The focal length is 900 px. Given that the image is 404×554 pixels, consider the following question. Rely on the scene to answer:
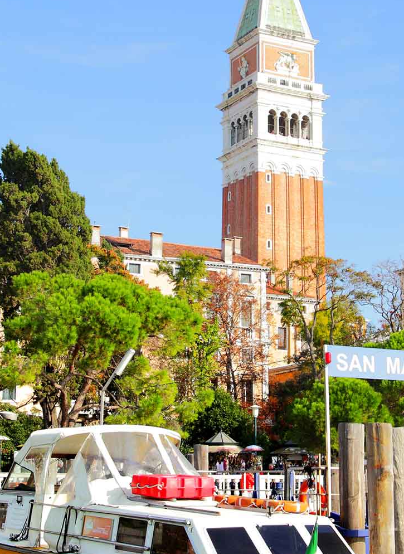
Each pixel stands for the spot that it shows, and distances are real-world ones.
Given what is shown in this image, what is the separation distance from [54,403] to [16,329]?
18.5ft

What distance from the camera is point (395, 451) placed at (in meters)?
16.1

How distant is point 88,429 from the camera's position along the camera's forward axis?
16926 millimetres

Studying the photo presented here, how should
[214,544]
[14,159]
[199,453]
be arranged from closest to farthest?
[214,544] → [199,453] → [14,159]

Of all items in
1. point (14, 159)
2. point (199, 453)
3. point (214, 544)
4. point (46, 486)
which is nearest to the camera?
point (214, 544)

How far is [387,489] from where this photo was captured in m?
15.6

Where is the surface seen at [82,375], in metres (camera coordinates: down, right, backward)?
(3.53, -4.27, -32.00)

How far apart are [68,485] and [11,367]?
553 inches

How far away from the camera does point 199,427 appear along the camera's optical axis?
47739 mm

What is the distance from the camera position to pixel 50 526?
16.5m

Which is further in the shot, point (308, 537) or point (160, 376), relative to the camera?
point (160, 376)

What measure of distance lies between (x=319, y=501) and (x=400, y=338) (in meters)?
22.5

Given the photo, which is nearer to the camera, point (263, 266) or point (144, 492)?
point (144, 492)

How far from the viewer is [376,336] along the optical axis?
49795 mm

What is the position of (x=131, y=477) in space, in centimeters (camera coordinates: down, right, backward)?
(369, -130, -1640)

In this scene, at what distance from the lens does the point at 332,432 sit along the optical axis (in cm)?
3617

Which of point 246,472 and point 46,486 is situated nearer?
point 46,486

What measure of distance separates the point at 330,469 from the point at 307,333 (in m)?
33.5

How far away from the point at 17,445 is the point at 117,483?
26420 mm

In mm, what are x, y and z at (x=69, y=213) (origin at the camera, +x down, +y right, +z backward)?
(-3067, -6384, -43355)

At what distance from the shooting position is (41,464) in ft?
57.2

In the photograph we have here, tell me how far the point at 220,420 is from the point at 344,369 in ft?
99.7

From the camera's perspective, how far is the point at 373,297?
50.2m
